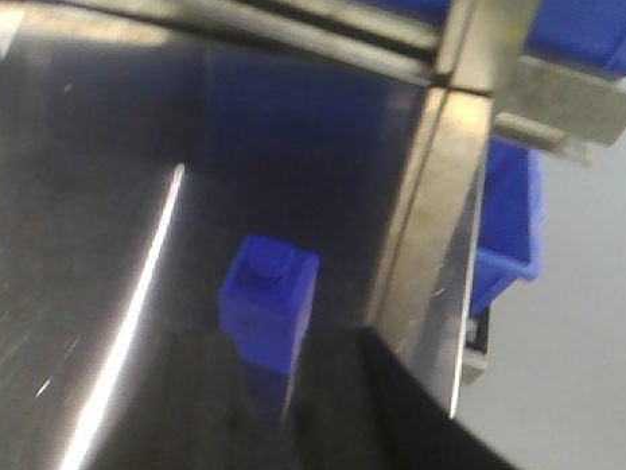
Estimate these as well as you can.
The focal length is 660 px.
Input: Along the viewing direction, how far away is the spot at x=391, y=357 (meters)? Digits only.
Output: 0.104
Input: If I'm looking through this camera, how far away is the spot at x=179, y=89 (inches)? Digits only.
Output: 22.2
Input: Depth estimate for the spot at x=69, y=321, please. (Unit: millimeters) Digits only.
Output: 410
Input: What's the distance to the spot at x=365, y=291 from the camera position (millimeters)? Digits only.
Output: 452
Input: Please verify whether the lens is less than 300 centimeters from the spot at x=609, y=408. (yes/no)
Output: yes
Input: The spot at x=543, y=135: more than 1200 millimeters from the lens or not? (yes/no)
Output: no
